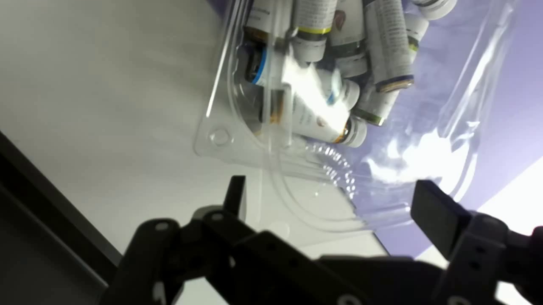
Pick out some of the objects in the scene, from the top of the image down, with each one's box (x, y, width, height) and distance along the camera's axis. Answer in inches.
- clear plastic container: [195, 0, 323, 245], 10.1 in
- small white bottle: [292, 0, 45, 62], 7.3 in
- small white bottle: [329, 0, 39, 78], 7.9 in
- small white bottle: [244, 0, 49, 43], 7.3 in
- small white bottle: [364, 0, 50, 93], 7.7 in
- purple sheet: [334, 0, 209, 255], 12.0 in
- purple sheet: [377, 1, 166, 255], 11.9 in
- small white bottle: [352, 13, 77, 113], 8.3 in
- small white bottle: [245, 45, 115, 66], 8.1 in
- small white bottle: [269, 91, 98, 56], 8.4 in

